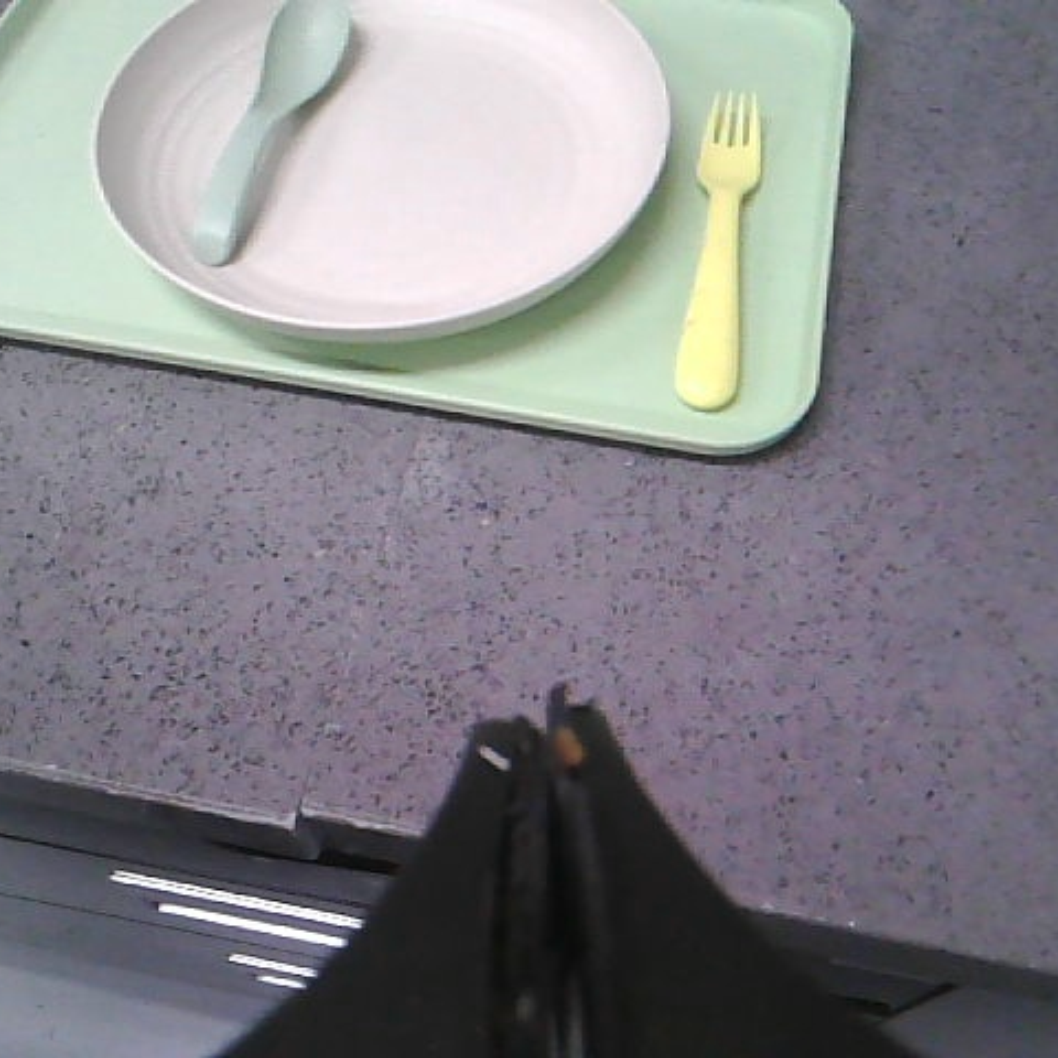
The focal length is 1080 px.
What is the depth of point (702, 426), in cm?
37.8
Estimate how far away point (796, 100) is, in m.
0.470
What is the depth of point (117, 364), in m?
0.403
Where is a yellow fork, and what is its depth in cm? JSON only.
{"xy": [732, 148], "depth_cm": 45.0}
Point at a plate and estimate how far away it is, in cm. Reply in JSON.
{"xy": [481, 148], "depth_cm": 45.6}
